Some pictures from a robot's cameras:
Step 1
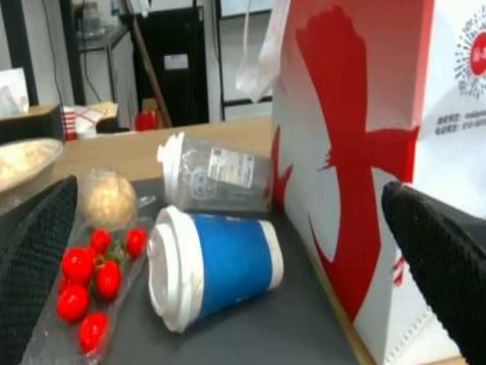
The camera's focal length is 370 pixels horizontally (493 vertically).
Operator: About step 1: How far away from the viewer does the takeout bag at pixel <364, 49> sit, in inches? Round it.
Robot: Approx. 11 in
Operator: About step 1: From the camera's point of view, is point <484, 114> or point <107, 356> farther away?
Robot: Point <107, 356>
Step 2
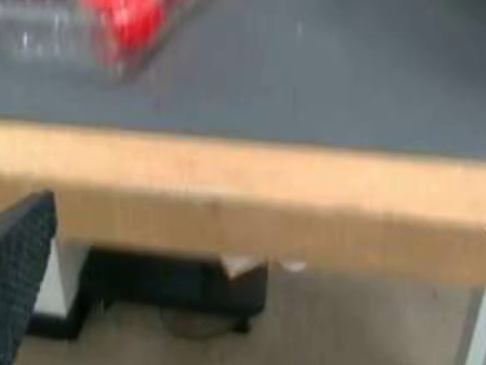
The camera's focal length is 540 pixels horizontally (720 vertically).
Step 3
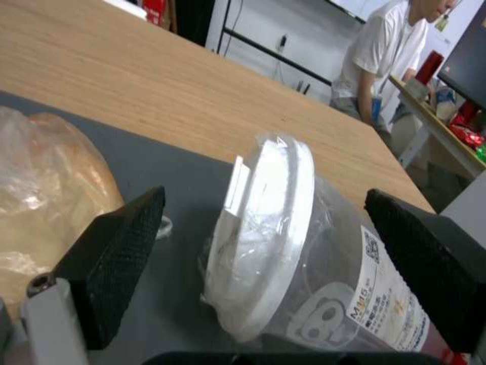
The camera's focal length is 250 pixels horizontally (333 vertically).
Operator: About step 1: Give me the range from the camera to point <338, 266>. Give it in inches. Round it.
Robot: Approx. 14 in
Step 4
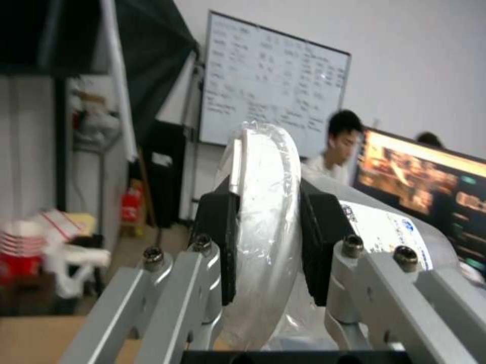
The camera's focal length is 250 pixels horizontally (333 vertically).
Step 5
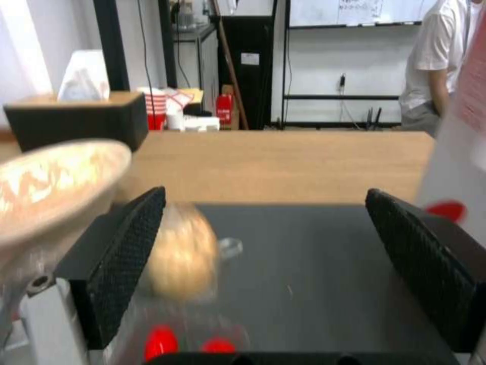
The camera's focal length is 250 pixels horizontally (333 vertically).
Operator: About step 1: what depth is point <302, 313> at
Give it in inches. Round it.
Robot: Approx. 15 in
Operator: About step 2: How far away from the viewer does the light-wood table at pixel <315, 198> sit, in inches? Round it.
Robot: Approx. 8 in
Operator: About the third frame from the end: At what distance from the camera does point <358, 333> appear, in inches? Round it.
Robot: Approx. 5 in
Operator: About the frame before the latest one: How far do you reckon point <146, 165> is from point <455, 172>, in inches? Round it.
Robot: Approx. 94 in
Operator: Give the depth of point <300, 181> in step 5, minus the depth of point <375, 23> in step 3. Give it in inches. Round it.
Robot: -35 in
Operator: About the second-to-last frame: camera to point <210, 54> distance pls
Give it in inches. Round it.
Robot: Approx. 86 in
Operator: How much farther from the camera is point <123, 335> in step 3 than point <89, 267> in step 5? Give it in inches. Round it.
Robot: 2 in
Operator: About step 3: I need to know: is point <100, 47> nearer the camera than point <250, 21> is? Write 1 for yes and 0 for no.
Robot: 1
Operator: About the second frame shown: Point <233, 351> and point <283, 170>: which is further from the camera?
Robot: Point <233, 351>
